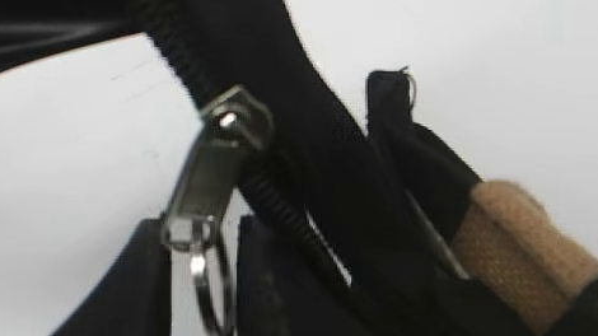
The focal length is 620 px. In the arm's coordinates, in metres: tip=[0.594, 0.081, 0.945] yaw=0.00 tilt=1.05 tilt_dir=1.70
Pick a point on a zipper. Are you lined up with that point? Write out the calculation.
Zipper: at (216, 169)
Going straight down, the gripper lands at: (206, 270)
Gap right in the image ≈ 0.007 m
Gap up in the image ≈ 0.007 m
Image right, in the arm's axes = (cos(yaw), sin(yaw)) = (cos(0.00), sin(0.00)) = (1.000, 0.000)
Image up, in the arm's axes = (-sin(yaw), cos(yaw)) = (0.000, 1.000)
Move = gap right * image right + gap up * image up = 0.007 * (1.000, 0.000) + 0.007 * (0.000, 1.000) = (0.007, 0.007) m
Goal = tip + move = (0.594, 0.081) + (0.007, 0.007) = (0.601, 0.088) m
Length of the move = sqrt(0.007^2 + 0.007^2) = 0.010 m
Lined up (within 0.02 m)? 0.010 < 0.02, so yes
